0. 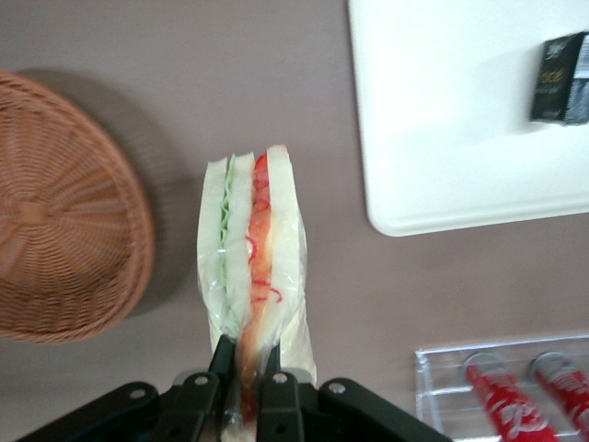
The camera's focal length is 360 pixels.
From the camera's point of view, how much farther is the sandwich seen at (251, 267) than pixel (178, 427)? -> 72 mm
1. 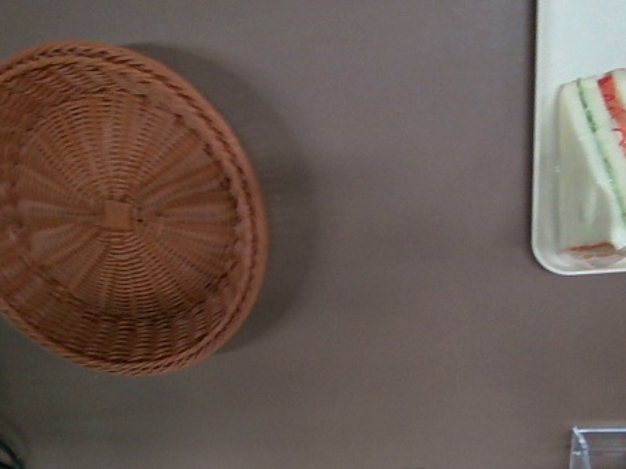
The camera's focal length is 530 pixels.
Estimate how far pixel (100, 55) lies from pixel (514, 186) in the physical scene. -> 349 mm
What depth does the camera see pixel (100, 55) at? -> 417 mm
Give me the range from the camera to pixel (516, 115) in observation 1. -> 436 mm
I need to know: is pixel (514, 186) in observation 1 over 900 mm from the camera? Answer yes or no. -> no
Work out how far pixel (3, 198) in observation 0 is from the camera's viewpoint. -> 392 mm
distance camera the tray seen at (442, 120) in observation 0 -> 362 mm
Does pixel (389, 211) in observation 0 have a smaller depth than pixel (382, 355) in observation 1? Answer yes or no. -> yes
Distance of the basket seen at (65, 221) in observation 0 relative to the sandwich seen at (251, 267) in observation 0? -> 336 mm
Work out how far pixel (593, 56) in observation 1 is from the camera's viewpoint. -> 415 mm
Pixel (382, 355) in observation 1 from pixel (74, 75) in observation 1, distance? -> 367 mm
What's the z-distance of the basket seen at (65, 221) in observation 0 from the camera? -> 397 mm
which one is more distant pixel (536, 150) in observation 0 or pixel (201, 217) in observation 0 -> pixel (536, 150) in observation 0
